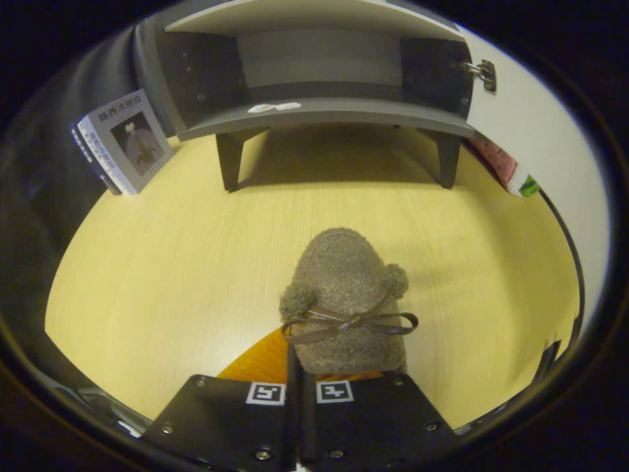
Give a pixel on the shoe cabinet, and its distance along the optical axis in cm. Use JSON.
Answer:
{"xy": [323, 115], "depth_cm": 16.9}

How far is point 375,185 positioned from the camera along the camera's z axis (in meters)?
0.282

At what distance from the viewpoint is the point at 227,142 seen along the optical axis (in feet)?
0.758

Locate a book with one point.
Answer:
[122,141]

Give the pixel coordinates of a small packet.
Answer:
[506,170]

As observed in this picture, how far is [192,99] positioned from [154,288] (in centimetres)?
25.3

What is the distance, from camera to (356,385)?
6.5cm

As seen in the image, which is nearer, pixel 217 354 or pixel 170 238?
pixel 217 354

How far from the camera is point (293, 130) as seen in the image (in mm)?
422

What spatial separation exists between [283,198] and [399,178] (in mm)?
174

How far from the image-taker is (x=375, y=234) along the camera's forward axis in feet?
0.751

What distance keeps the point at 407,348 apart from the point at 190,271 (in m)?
0.233

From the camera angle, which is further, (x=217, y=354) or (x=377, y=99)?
(x=377, y=99)

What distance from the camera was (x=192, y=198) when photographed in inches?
11.15

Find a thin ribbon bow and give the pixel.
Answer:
(350, 323)

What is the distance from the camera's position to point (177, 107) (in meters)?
0.146

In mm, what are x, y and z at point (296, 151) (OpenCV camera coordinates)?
(-30, -170, 351)

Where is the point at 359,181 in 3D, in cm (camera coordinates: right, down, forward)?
(6.3, -8.7, 28.8)

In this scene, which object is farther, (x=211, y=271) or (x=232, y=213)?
(x=232, y=213)

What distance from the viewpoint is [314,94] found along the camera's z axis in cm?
22.7

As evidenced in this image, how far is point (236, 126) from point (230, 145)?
0.242ft

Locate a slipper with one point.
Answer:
(345, 295)

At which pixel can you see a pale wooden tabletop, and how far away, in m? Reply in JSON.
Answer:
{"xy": [171, 275], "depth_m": 0.199}
